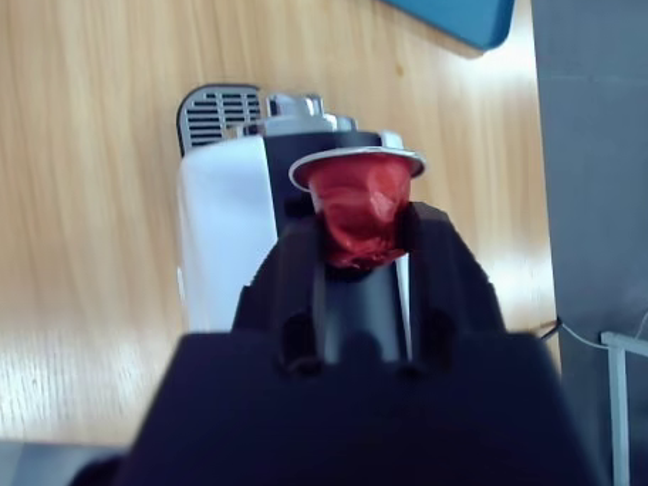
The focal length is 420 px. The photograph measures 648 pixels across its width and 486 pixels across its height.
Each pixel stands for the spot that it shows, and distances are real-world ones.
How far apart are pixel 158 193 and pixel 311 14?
20.8cm

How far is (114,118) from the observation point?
330 mm

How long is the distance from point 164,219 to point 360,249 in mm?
274

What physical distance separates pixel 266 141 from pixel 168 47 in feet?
0.778

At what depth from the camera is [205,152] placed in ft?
0.548

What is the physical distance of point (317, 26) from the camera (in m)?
0.381

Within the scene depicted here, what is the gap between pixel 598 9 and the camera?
5.105 feet

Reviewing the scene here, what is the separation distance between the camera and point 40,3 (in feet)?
1.016

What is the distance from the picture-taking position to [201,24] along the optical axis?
34.7cm

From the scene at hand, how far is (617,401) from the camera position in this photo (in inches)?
62.54

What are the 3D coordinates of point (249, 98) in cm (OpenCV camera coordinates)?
(-5.9, -11.6, 34.2)

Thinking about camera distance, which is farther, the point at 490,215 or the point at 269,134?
the point at 490,215

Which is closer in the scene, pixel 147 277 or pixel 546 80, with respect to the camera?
pixel 147 277

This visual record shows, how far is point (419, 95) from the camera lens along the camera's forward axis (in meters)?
0.422

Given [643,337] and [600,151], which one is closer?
[600,151]

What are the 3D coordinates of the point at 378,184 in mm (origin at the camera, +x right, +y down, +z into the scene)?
(14, -15, 106)

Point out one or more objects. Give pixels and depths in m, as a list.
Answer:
- white coffee machine (226, 238): 0.167 m
- red capsule (363, 211): 0.105 m

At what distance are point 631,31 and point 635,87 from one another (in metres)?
0.229
